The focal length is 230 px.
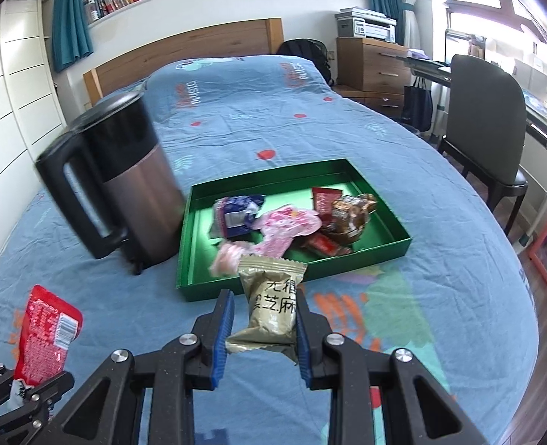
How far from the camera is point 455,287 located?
0.219m

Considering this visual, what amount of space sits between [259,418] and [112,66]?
2.064 m

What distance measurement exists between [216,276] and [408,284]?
23.8 cm

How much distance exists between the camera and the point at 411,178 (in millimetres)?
393

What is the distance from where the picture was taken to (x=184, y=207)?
0.342 meters

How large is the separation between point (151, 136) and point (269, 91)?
2.946 feet

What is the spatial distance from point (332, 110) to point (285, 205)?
1.831 feet

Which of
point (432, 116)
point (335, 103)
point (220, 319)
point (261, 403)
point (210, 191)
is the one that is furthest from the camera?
point (432, 116)

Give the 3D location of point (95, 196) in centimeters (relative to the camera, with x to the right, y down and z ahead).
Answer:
(-21.1, -3.4, 21.4)

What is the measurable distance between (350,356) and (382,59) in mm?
1865

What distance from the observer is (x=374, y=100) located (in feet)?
4.715

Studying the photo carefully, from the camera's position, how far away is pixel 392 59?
4.033 feet

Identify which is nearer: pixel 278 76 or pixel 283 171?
pixel 283 171

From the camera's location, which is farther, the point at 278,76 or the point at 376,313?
the point at 278,76

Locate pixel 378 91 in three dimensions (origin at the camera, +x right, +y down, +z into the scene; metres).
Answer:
(0.792, -0.984, 1.392)

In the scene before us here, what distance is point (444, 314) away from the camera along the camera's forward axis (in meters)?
0.200

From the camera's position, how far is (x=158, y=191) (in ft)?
0.912

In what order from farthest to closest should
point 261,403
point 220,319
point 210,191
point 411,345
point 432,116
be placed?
point 432,116 → point 210,191 → point 411,345 → point 261,403 → point 220,319

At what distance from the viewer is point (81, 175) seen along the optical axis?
0.188 meters

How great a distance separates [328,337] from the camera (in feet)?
0.246

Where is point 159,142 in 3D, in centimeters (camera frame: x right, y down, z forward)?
(-15.1, -11.0, 27.1)

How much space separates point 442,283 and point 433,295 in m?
0.025

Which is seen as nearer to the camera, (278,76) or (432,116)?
(278,76)
